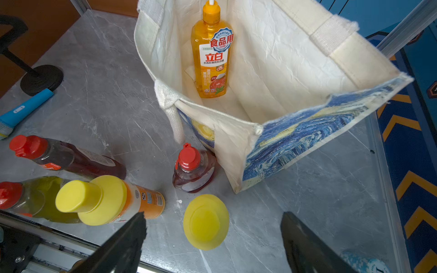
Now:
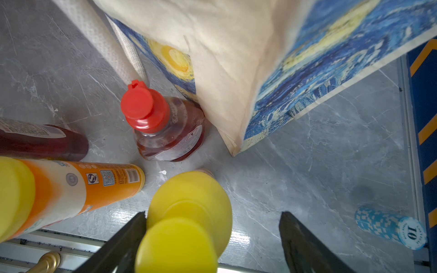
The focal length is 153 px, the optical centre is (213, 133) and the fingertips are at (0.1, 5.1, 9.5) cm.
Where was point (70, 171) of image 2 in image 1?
[136, 188]
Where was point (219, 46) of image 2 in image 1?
[230, 133]
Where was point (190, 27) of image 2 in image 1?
[217, 122]
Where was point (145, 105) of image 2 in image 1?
[192, 156]
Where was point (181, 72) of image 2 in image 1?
[207, 136]
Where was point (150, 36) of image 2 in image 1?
[194, 119]
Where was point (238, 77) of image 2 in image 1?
[239, 146]
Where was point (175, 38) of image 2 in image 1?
[208, 123]
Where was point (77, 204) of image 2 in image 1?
[135, 211]
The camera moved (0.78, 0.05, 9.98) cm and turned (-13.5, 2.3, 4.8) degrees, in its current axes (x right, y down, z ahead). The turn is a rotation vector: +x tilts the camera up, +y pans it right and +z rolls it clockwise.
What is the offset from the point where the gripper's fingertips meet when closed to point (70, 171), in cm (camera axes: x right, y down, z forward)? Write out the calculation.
Same point in image 1: (136, 188)
Lens distortion: small
Without the rotation = (136, 188) rotated by (13.5, -2.3, -4.8) degrees = (136, 157)
Shift in x = 136 − 70 = 66 px
Pixels from centre = 136 − 213 = -77 px
Depth = (focal length × move right − pixels from centre × move ahead) ÷ shift = (153 × 0.78 − (-77) × 9.98) ÷ 66 = (119.34 − (-768.46)) ÷ 66 = 887.8 ÷ 66 = 13.5 cm
Right of the camera ≈ -12.7 cm
Down from the camera ≈ 3.1 cm
From the fingertips = (right, down, depth) − fingertips = (-12.7, 3.1, 13.5) − (0.1, 5.1, 9.5) = (-12.8, -2.0, 4.0) cm
Between the fingers? no
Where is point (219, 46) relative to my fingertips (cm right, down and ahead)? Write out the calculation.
Same point in image 1: (230, 133)
Lens distortion: small, but non-square pixels can throw off triangulation
Depth ≈ 8.8 cm
Right of the camera ≈ 0.3 cm
Down from the camera ≈ -4.6 cm
From the fingertips = (right, down, depth) − fingertips = (0.3, -4.6, 8.8) − (0.1, 5.1, 9.5) = (0.2, -9.7, -0.7) cm
Between the fingers? no
